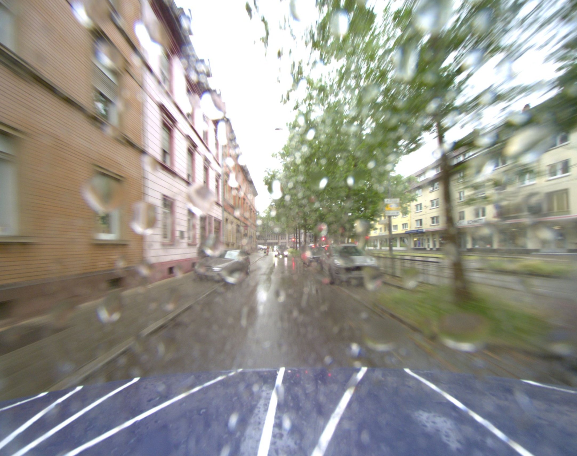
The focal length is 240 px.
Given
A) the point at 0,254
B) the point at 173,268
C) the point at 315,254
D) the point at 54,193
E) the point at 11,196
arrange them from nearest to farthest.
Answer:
the point at 0,254 < the point at 11,196 < the point at 54,193 < the point at 173,268 < the point at 315,254

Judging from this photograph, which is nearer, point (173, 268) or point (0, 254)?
point (0, 254)

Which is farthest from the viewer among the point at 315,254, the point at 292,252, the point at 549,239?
the point at 292,252

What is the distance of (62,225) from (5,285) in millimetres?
1600

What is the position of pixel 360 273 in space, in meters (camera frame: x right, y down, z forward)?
(2.50, 1.61, 8.49)

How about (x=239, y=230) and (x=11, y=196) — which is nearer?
(x=11, y=196)

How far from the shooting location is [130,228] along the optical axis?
25.4 feet

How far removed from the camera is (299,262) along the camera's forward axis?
23979 millimetres

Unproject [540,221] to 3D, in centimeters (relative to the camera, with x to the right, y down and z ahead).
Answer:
(2423, -55, 2416)

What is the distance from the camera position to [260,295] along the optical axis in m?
7.88

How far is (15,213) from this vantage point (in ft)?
14.1

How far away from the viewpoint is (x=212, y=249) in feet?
56.2

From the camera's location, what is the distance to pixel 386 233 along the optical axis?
180 ft

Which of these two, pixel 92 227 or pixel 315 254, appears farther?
pixel 315 254

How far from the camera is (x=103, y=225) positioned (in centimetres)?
719

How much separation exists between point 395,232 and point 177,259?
50.9 m

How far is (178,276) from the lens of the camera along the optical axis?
1084 cm

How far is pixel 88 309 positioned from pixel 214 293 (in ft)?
11.9

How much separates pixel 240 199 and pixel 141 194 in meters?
22.8

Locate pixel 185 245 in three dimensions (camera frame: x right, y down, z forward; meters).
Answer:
(-5.19, 0.93, 12.00)

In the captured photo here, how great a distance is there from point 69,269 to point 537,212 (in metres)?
35.0

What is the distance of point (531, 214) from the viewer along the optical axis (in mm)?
25081

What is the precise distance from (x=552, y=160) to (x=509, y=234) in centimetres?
891
